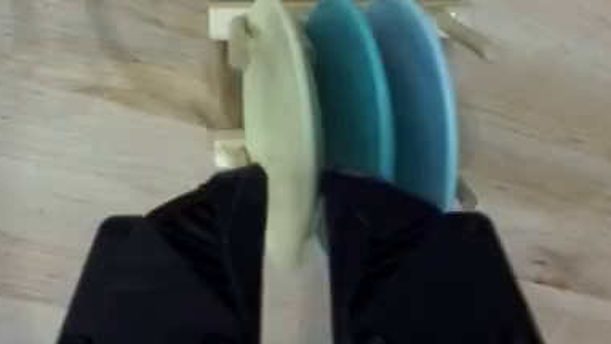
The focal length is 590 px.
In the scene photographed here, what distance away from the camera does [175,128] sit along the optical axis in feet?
1.001

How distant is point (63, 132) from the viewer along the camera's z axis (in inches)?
11.77

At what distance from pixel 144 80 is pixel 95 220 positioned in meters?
0.087

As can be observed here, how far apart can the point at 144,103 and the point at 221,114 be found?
0.040m

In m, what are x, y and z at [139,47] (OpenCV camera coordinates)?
(-0.082, -0.062, 0.284)

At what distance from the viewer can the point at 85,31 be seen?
277 mm

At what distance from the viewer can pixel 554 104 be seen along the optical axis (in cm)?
32.4

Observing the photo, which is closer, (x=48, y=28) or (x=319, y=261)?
(x=48, y=28)

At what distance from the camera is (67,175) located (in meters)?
0.310

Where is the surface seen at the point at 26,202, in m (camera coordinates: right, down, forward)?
(-0.151, 0.016, 0.315)

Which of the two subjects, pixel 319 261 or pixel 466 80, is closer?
pixel 466 80

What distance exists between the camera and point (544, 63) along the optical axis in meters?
0.312

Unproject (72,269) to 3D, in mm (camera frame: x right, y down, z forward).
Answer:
(-134, 56, 337)

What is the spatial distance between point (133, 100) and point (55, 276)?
0.393 feet

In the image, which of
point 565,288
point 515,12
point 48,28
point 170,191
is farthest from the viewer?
point 565,288

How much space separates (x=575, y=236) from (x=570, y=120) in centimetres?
7.9

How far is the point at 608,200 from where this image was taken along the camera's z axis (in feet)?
1.173

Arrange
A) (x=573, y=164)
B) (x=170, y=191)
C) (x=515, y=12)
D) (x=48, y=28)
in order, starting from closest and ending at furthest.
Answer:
(x=48, y=28) → (x=515, y=12) → (x=170, y=191) → (x=573, y=164)

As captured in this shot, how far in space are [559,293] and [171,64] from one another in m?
0.282

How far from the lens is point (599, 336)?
0.409 metres

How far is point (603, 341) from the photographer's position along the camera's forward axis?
0.411 meters

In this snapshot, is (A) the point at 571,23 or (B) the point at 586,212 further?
(B) the point at 586,212
